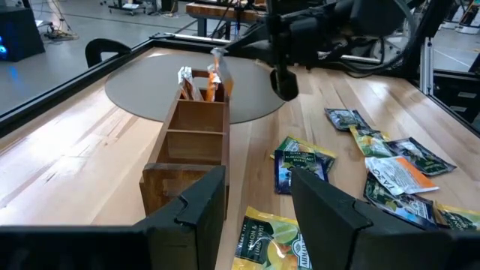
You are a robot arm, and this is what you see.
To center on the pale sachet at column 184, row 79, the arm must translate left.
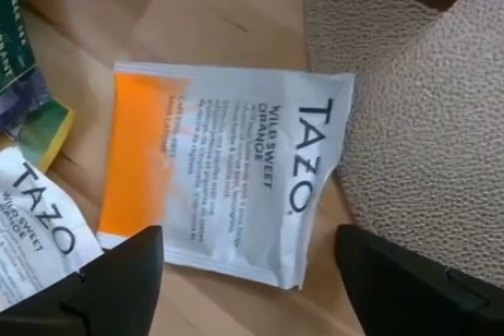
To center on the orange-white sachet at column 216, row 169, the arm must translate left.
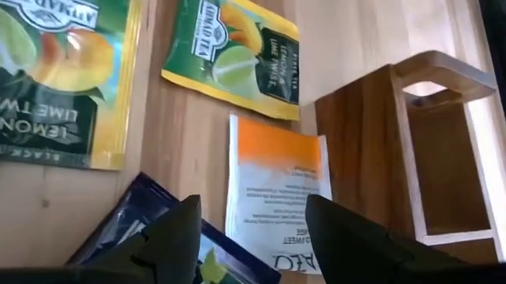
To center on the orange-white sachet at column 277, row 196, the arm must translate right.
